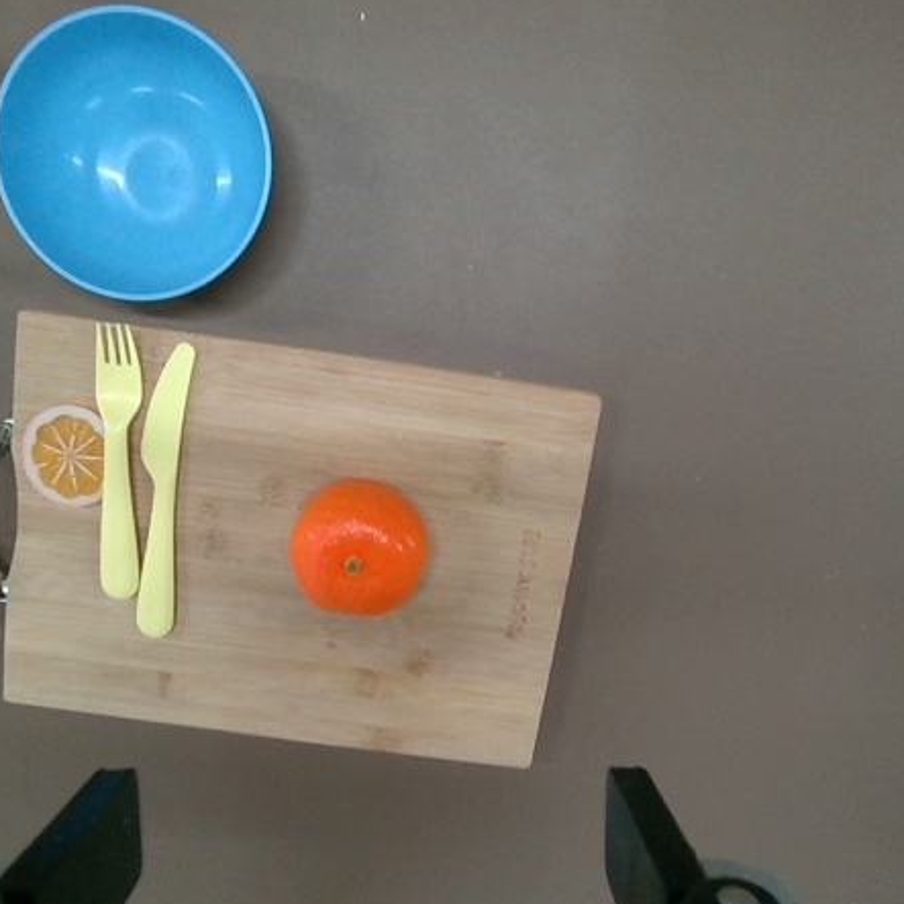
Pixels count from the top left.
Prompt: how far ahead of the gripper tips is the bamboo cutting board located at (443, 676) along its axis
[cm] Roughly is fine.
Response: 31 centimetres

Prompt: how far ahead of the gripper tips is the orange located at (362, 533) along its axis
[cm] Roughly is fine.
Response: 24 centimetres

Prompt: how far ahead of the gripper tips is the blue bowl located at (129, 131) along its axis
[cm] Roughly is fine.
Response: 27 centimetres

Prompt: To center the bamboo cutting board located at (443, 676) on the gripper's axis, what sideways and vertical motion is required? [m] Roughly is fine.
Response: 0.02 metres right, 0.08 metres down

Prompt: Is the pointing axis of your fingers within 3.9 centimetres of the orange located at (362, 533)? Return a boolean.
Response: true

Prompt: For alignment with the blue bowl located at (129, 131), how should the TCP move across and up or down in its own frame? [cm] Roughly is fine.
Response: 14 centimetres left, 23 centimetres up

